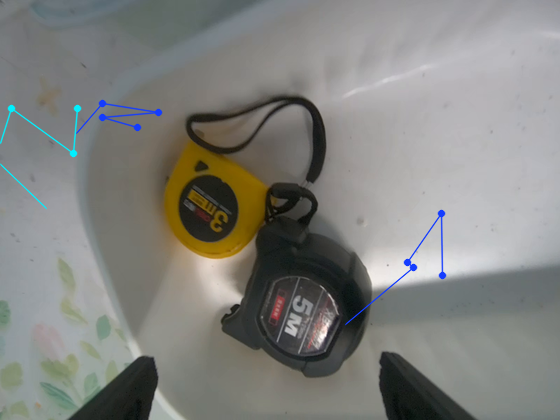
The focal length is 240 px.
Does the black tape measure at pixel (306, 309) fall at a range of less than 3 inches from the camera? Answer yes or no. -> No.
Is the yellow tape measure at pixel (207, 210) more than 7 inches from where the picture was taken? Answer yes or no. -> No.
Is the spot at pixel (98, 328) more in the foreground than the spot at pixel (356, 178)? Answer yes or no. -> No.
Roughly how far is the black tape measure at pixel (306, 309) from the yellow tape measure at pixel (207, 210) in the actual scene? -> ~2.8 inches.
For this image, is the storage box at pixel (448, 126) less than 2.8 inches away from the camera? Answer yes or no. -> No.
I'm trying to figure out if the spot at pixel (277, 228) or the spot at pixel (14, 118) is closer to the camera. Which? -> The spot at pixel (277, 228).
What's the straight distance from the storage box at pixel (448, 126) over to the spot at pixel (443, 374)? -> ~4.8 inches.
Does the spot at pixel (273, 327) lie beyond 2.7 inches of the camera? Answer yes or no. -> Yes.
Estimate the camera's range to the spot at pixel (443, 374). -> ~5.0 inches.
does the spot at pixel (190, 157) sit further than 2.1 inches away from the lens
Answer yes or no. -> Yes.
